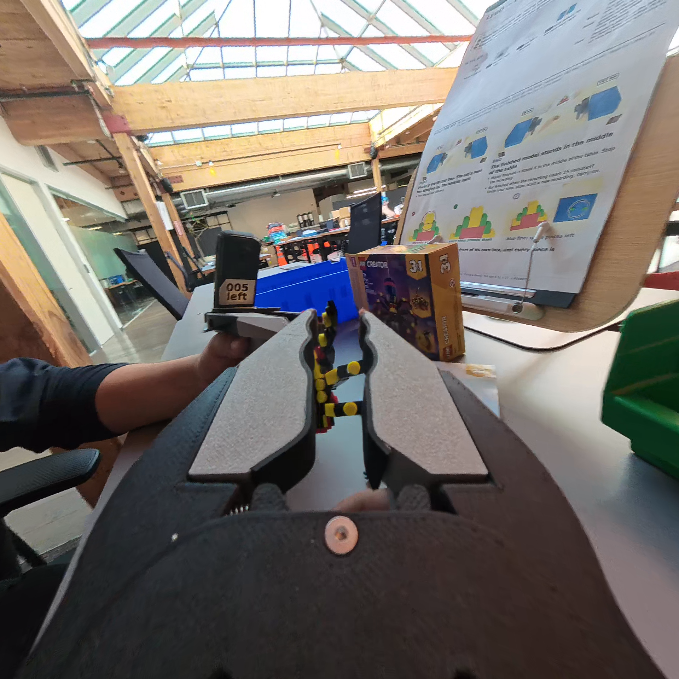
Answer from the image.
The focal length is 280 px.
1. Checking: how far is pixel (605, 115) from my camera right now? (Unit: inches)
The depth is 10.4 in.
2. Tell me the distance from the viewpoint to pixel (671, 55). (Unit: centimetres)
I'd say 23.3 cm.
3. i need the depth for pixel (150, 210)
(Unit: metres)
Pixel (150, 210) sits about 4.474 m away.
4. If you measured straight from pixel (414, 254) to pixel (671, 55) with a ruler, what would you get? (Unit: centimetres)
roughly 24.7 cm
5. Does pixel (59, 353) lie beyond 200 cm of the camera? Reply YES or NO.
NO.
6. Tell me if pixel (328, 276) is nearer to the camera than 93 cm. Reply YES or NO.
YES.
